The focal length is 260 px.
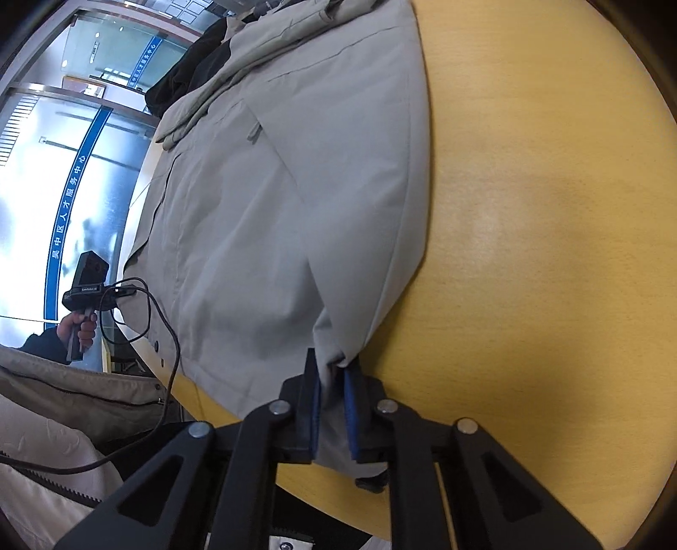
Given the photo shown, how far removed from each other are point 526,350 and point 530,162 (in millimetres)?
84

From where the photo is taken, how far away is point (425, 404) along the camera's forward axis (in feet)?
0.338

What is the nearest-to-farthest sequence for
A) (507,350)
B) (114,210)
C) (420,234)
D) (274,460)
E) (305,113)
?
(274,460) < (507,350) < (420,234) < (305,113) < (114,210)

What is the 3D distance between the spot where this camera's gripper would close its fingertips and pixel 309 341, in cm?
1.8

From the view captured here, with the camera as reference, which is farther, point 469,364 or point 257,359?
point 257,359

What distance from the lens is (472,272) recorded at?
9.7 centimetres

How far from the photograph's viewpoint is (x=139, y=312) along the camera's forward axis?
349mm

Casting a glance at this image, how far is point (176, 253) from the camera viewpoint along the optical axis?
25.7 centimetres

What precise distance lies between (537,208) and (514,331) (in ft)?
0.177

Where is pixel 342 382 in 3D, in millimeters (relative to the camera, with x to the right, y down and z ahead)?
(6, 42, 114)

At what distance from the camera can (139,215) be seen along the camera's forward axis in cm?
50.1

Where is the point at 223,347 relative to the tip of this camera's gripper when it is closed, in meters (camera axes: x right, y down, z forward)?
(-0.082, 0.007, 0.054)

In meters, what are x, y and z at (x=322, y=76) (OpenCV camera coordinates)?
(-0.006, -0.175, 0.158)

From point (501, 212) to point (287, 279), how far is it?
11.8cm

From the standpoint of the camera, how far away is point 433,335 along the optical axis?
10.5 cm

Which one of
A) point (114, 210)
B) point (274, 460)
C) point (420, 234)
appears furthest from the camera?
point (114, 210)

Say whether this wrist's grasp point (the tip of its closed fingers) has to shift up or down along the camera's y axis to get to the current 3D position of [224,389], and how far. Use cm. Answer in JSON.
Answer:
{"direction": "down", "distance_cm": 4.1}

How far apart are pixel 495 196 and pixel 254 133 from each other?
20.2cm

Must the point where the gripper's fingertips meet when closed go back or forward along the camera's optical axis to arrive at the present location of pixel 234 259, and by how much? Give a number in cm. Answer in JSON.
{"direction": "forward", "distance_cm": 5.4}

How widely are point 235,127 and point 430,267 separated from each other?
0.788 ft

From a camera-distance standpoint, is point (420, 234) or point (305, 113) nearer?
point (420, 234)

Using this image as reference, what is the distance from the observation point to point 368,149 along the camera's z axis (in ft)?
0.416

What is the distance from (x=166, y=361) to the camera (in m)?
0.269

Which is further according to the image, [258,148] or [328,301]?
[258,148]

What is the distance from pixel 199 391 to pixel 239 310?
11.7 centimetres

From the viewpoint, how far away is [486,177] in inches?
3.72

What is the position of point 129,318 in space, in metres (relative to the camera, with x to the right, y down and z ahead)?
(-0.372, 0.052, 0.374)
